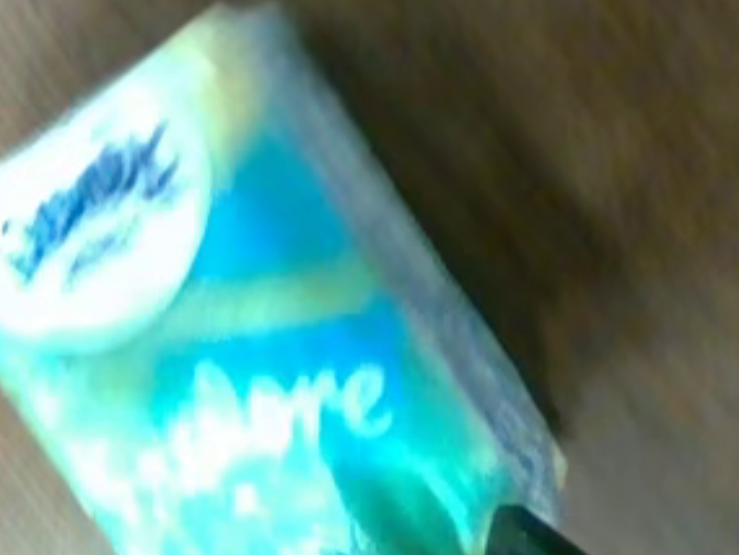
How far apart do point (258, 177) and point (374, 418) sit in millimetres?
28

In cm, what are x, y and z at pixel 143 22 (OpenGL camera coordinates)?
(-3.2, 3.6, -11.3)

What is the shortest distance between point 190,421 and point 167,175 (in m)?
0.027

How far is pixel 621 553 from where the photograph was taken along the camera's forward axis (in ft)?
0.407

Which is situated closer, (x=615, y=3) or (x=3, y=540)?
(x=615, y=3)

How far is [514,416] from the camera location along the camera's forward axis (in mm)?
107

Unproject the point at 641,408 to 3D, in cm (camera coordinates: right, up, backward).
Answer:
(3.5, -1.7, -11.9)

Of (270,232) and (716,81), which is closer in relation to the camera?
(270,232)

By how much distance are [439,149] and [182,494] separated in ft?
0.179

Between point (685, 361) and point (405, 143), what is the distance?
0.045m

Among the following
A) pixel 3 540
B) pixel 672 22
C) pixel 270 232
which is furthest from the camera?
pixel 3 540

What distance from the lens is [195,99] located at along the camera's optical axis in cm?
8.6

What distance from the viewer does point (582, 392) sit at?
4.69 inches

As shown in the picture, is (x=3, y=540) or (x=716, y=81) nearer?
(x=716, y=81)

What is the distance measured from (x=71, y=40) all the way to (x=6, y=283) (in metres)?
0.043

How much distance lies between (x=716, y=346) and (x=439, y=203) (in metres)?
0.039

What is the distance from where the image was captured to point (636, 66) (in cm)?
10.8

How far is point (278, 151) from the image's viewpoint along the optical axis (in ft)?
0.287

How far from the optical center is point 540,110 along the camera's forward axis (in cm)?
11.0

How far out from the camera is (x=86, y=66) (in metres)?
0.115

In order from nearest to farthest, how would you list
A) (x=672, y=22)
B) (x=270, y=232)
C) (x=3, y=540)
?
(x=270, y=232) < (x=672, y=22) < (x=3, y=540)

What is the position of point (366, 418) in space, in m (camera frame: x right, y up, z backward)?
(-0.001, -0.015, -0.089)

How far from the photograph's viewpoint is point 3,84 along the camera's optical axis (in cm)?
11.8
